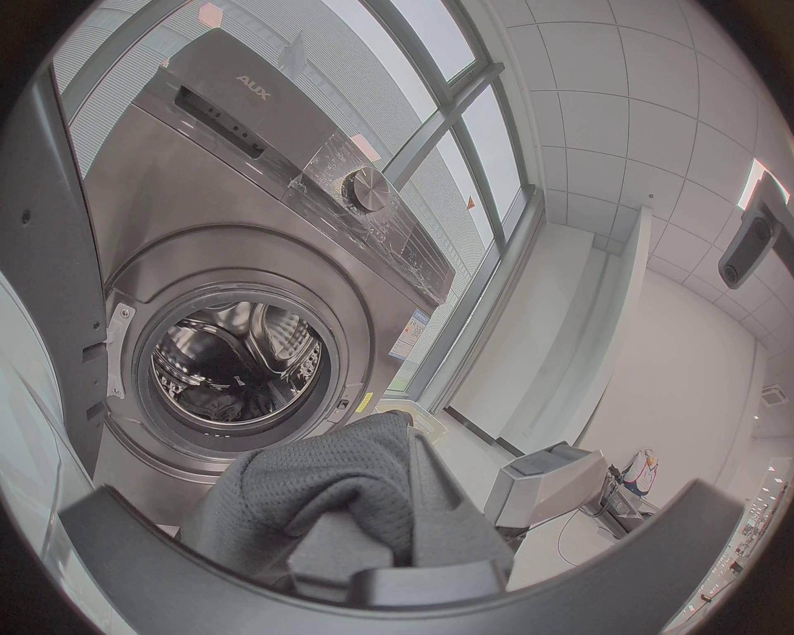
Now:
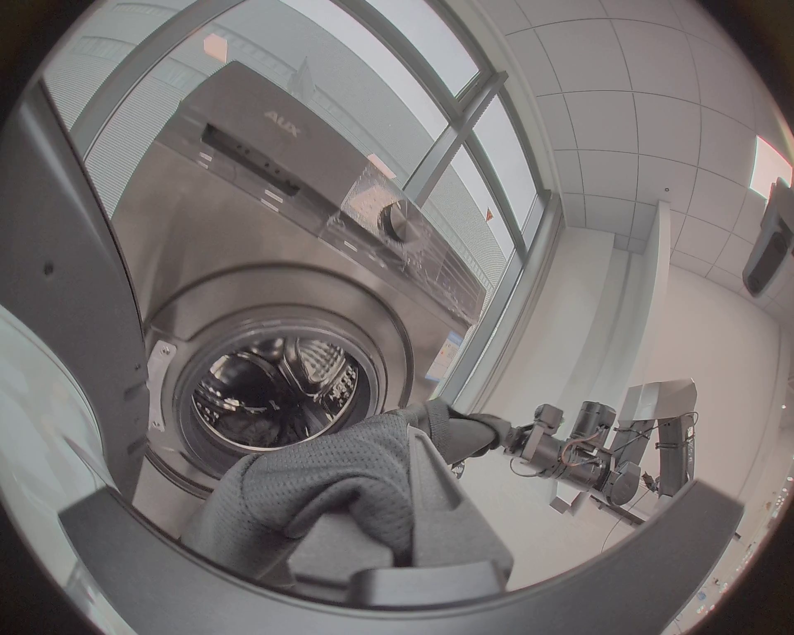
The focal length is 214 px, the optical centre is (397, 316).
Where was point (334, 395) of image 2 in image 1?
[301, 372]
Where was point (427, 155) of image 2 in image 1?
[413, 137]
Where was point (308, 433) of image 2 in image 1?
[272, 409]
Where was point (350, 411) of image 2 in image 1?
[313, 387]
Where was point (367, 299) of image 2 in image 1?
[330, 268]
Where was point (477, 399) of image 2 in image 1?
[449, 385]
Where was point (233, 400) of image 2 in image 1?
[199, 376]
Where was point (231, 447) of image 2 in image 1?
[192, 420]
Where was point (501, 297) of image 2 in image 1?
[477, 285]
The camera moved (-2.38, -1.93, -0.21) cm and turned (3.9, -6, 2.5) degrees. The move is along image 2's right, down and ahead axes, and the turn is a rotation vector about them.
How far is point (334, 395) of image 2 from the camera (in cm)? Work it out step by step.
Same point in image 1: (301, 372)
Lens distortion: small
Corrected for the turn = (301, 372) rotated by (-3.9, 6, -2.5) degrees = (328, 389)
Shift in x = 328 − 334 = -6 px, too small to triangulate
Estimated depth ≈ 62.6 cm
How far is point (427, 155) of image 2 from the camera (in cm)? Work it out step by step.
Same point in image 1: (413, 137)
Lens distortion: too large to triangulate
Estimated depth ≈ 110.3 cm
